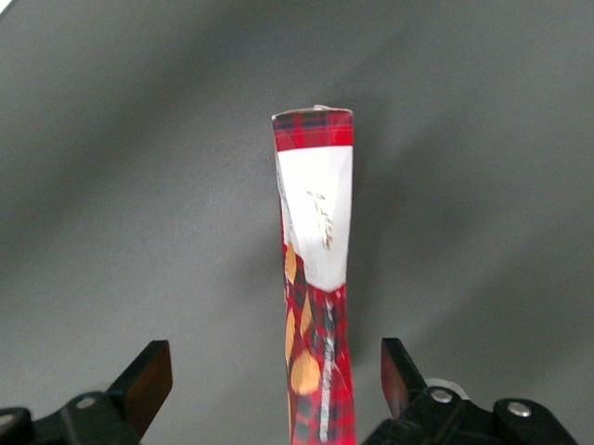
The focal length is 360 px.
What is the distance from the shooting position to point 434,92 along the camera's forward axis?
0.27 meters

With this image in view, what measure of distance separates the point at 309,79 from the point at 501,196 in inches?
7.00

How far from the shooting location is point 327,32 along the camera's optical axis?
10.32 inches

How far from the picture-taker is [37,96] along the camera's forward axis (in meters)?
0.27

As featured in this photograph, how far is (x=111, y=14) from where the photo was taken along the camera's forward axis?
26.0cm

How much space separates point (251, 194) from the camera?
0.29 m

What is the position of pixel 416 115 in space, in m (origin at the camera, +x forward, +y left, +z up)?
(0.274, -0.089, 0.086)

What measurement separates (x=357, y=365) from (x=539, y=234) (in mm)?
188

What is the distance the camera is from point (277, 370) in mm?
318

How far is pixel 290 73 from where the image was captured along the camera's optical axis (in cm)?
26.8

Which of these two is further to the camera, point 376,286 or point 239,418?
point 239,418

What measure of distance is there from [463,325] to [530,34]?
23.4 centimetres

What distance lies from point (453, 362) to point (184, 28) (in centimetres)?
35.0

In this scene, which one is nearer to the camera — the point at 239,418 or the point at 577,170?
the point at 577,170

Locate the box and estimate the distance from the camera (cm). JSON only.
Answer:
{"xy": [316, 231], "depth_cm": 18.5}

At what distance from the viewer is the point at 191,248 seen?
29.5 cm

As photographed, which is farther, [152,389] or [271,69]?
[271,69]

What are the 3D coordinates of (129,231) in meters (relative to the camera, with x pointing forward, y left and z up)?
(0.292, 0.139, -0.003)
